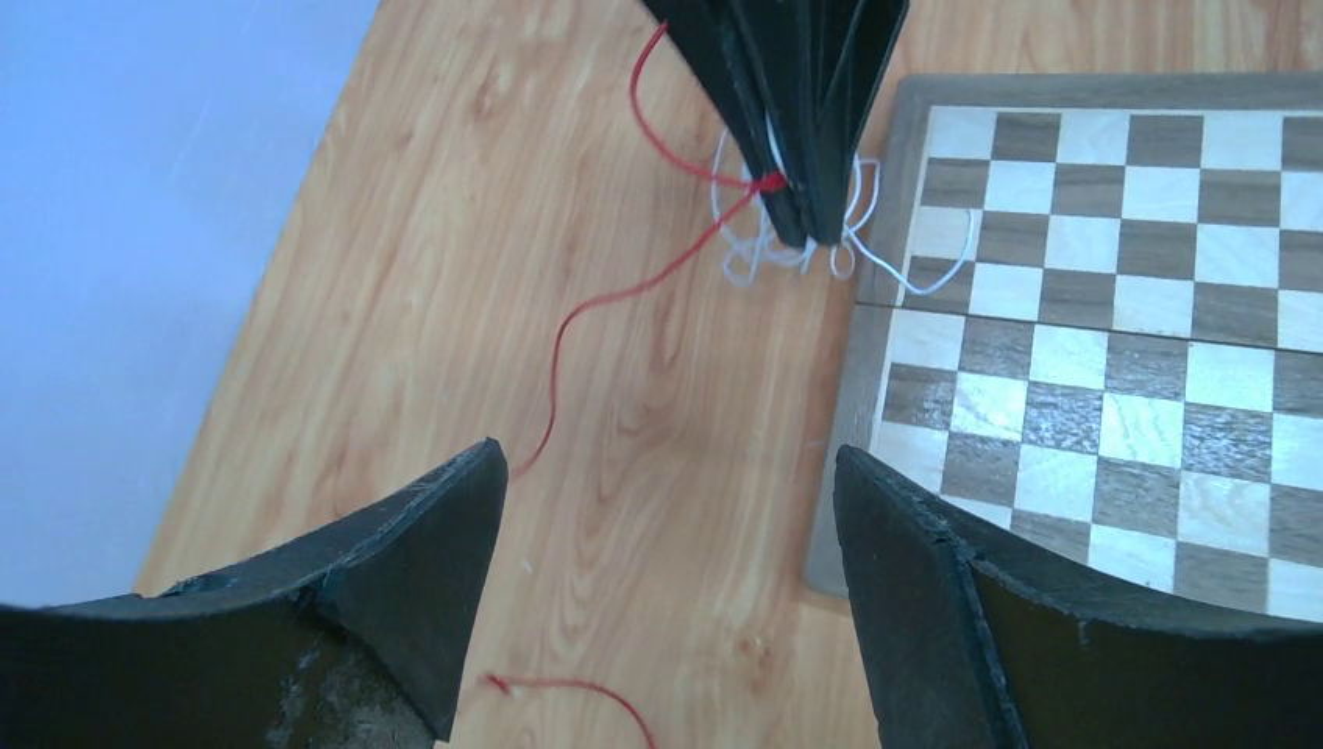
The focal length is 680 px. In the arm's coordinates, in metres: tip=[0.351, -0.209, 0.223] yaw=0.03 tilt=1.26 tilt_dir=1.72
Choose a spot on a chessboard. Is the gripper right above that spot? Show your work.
Chessboard: pixel (1086, 389)
Going straight down, the gripper lands at: (807, 548)
Offset right in the picture ≈ 0.128 m
Offset up in the picture ≈ 0.066 m
Picture right, in the arm's axes = (cos(yaw), sin(yaw)) = (cos(0.03), sin(0.03)) = (1.000, 0.030)
Picture up, in the arm's axes = (-sin(yaw), cos(yaw)) = (-0.030, 1.000)
Move = offset right × picture right + offset up × picture up = 0.128 × (1.000, 0.030) + 0.066 × (-0.030, 1.000) = (0.126, 0.070) m
Target = tip + move = (0.351, -0.209) + (0.126, 0.070) = (0.477, -0.139) m
Length of the move = √(0.126² + 0.070²) = 0.144 m
Lined up (within 0.02 m)? 0.144 ≥ 0.02, so no
